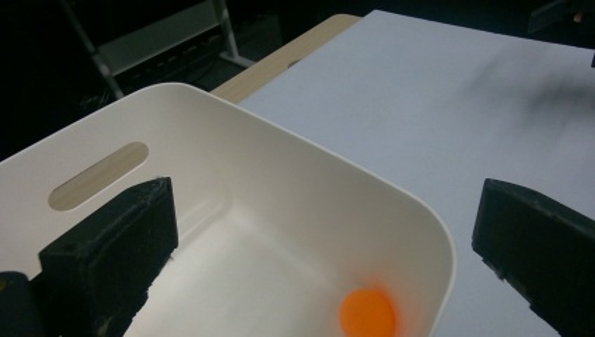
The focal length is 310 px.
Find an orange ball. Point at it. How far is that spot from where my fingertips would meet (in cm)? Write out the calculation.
Where the fingertips would meet: at (323, 188), depth ≈ 11.4 cm
Orange ball: at (368, 312), depth ≈ 23.5 cm
Forward = object depth - fingertip depth = 23.5 - 11.4 = 12.1 cm
Right of the fingertips ≈ 4.5 cm
Down from the fingertips ≈ 10.4 cm
Straight-line distance = √(forward² + right² + down²) = √(12.1² + 4.5² + 10.4²) = 16.6 cm
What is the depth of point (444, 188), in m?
0.345
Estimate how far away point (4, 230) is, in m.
0.219
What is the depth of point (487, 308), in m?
0.256
